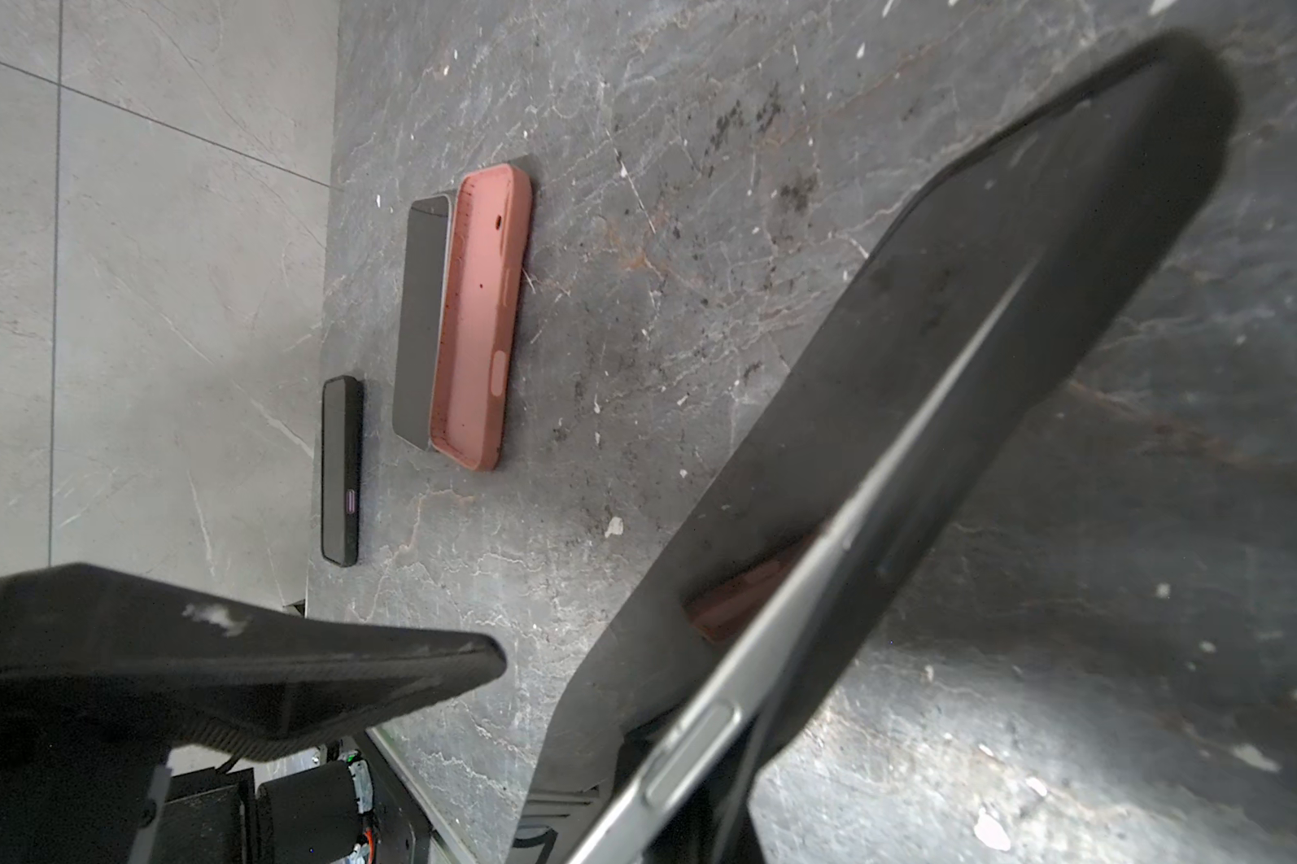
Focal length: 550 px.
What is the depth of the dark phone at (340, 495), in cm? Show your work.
Actual size: about 14.8 cm
Opposite edges: (339, 564), (343, 375)
Size in pixels = sqrt((343 - 339)^2 + (564 - 375)^2) = 189 px
Depth = focal length * actual size / size in pixels = 550 * 14.8 / 189 = 43.1 cm
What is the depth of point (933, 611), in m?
0.14
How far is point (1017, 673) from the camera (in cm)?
13.2
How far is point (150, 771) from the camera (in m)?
0.12
